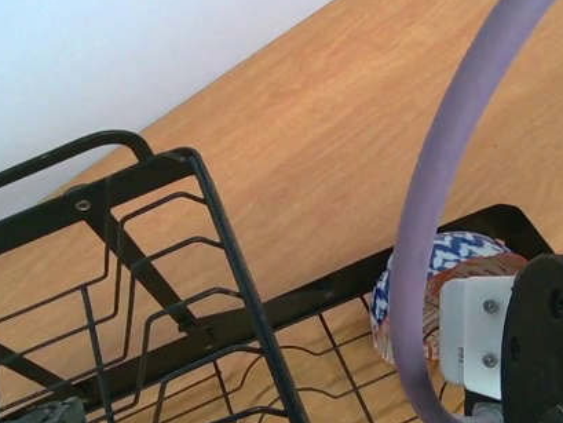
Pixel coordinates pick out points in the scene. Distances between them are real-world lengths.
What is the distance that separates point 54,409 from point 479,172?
46.7 centimetres

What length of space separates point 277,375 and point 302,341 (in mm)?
256

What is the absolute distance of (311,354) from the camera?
1.355ft

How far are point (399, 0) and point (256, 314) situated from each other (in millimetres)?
564

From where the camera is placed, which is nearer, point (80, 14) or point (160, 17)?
point (80, 14)

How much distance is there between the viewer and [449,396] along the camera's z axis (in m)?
0.39

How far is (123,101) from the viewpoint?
0.57 meters

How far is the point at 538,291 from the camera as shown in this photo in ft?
0.38

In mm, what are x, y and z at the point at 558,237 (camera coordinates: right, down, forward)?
(234, 22, 442)

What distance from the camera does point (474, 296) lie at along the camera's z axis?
0.20 m

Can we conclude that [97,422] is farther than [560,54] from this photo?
No

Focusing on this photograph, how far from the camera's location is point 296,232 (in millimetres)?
492

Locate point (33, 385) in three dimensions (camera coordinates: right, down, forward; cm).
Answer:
(-20.7, 14.5, 45.0)

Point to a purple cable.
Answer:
(434, 175)

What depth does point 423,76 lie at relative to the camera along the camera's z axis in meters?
0.57

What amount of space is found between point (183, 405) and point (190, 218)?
182 millimetres

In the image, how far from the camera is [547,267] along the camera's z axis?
0.365 ft

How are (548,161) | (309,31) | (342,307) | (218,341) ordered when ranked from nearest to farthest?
1. (218,341)
2. (342,307)
3. (548,161)
4. (309,31)
